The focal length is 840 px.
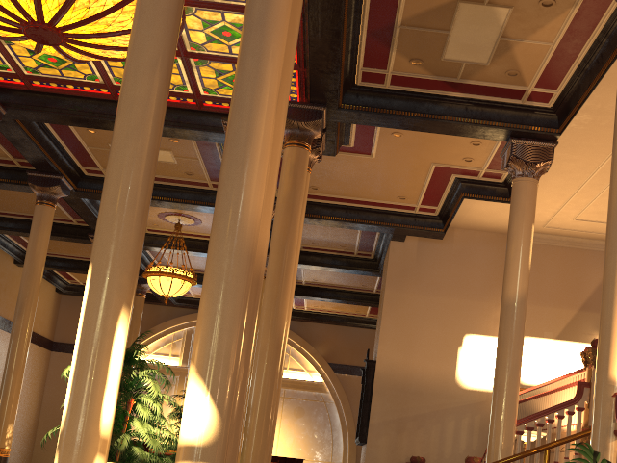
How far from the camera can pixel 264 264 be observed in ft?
22.9

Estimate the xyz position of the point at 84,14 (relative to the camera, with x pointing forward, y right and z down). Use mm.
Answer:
(9476, -2424, -2298)

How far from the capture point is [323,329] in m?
27.9

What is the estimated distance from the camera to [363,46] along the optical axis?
34.0 ft

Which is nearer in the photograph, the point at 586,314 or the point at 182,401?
the point at 586,314

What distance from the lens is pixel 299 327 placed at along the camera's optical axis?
1101 inches

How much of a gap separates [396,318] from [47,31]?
930 centimetres

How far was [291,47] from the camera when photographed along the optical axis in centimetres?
743

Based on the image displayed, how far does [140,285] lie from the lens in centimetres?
2350

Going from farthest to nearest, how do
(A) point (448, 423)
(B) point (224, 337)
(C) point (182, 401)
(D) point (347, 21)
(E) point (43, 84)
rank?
(C) point (182, 401) → (A) point (448, 423) → (E) point (43, 84) → (D) point (347, 21) → (B) point (224, 337)

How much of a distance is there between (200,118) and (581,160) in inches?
232

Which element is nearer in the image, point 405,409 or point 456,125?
point 456,125

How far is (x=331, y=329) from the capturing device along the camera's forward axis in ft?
91.6

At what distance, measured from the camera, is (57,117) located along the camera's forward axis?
1303cm

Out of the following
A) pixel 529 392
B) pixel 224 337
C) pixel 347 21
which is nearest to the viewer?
pixel 224 337

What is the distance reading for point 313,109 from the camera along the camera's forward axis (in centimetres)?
1135

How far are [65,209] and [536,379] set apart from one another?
1089cm

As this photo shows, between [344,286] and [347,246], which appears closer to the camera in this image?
[347,246]

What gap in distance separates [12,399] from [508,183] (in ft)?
30.5

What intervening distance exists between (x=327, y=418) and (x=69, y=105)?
55.1 ft

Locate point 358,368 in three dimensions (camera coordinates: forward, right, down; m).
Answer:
(27.54, 1.76, 4.55)

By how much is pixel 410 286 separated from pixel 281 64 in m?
10.9

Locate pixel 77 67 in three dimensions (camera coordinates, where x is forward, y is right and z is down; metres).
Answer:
(11.96, -3.16, -2.20)
